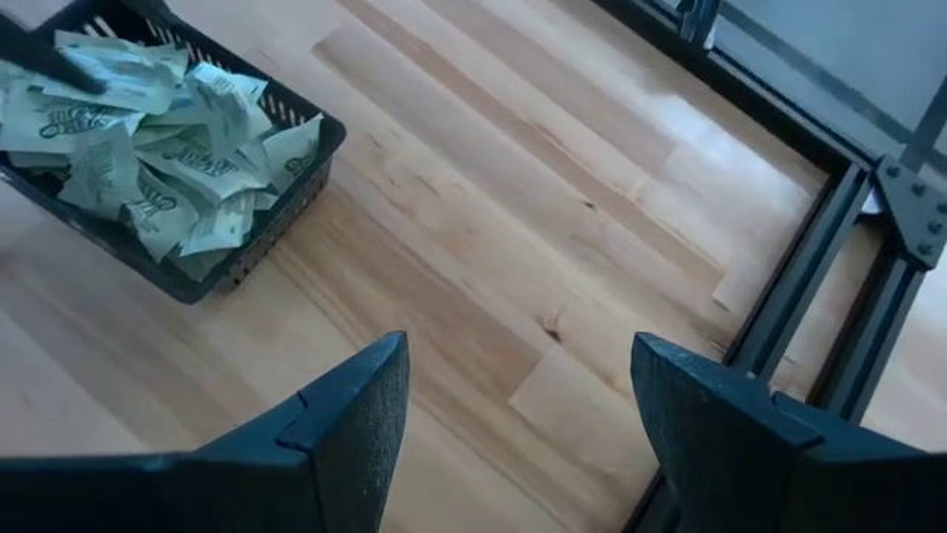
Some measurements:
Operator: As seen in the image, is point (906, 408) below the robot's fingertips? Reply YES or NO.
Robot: YES
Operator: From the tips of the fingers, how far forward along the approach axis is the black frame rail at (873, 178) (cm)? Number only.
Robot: 23.0
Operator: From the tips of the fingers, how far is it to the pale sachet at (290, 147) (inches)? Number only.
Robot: 7.2
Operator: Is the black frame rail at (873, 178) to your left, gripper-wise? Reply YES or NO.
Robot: NO
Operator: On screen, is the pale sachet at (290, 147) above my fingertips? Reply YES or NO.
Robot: YES
